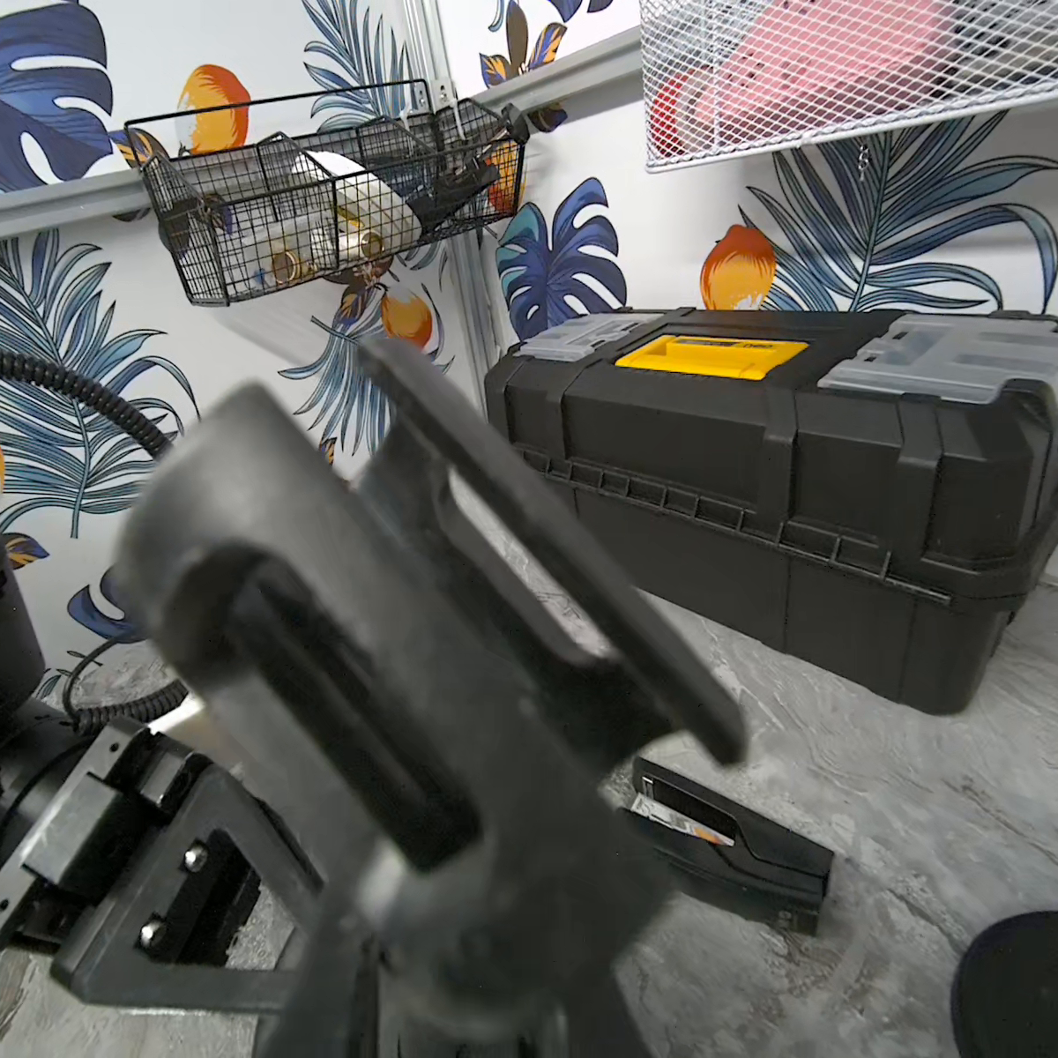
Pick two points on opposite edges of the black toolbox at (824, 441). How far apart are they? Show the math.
True size ≈ 39.1 cm
Edge pixels: (562, 326), (1056, 543)
Apparent size = √((1056 − 562)² + (543 − 326)²) = 540 px
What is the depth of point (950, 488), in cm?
30.1
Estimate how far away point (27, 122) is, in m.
0.53
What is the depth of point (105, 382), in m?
0.62
